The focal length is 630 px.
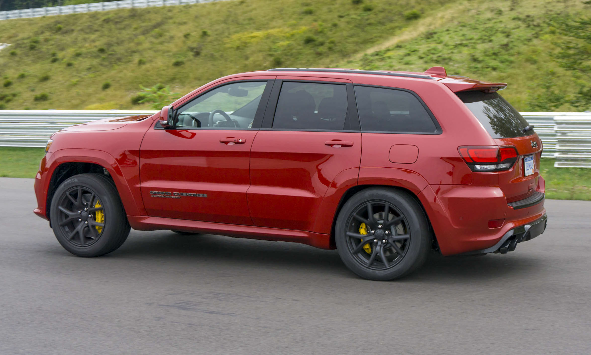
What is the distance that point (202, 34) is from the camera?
54.8m

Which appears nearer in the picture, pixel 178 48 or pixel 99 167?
pixel 99 167

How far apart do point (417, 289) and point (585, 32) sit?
22268 millimetres

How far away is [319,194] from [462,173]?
1.19 m

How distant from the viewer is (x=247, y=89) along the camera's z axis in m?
5.74

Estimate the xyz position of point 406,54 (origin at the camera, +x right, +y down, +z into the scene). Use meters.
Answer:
(6.61, -7.32, 37.28)

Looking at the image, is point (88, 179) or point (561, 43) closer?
point (88, 179)

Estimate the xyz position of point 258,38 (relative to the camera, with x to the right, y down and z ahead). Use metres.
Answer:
(-3.00, -11.14, 50.50)

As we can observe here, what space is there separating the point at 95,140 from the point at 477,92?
359cm

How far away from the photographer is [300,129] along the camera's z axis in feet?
17.7

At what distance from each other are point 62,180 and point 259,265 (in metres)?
2.29

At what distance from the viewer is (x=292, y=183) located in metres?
5.37

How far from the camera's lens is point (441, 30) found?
40625mm

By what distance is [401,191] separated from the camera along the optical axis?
16.8 feet

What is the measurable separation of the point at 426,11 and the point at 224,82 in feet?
146

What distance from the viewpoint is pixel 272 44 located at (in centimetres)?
4859

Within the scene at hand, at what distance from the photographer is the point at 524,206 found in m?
5.15

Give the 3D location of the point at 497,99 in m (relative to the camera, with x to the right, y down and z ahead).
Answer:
(1.76, -0.68, 5.48)

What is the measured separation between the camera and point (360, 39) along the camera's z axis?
46.6m

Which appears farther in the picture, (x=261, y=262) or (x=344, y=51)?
(x=344, y=51)

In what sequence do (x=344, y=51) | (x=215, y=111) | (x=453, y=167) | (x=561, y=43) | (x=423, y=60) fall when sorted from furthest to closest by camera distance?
(x=344, y=51), (x=423, y=60), (x=561, y=43), (x=215, y=111), (x=453, y=167)

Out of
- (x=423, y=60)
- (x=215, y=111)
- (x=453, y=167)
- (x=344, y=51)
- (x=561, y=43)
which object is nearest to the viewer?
(x=453, y=167)

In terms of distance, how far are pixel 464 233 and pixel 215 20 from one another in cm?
5534
